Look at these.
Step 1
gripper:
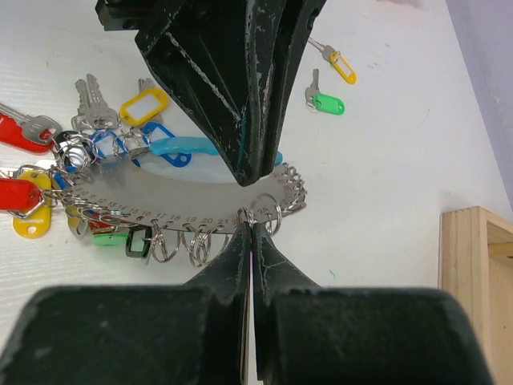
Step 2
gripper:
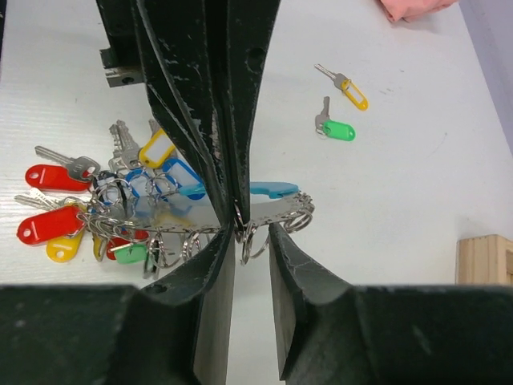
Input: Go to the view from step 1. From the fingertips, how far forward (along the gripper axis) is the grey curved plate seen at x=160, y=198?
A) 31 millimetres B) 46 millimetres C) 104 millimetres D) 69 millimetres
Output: B) 46 millimetres
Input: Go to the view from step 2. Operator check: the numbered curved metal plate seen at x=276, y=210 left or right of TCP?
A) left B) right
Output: B) right
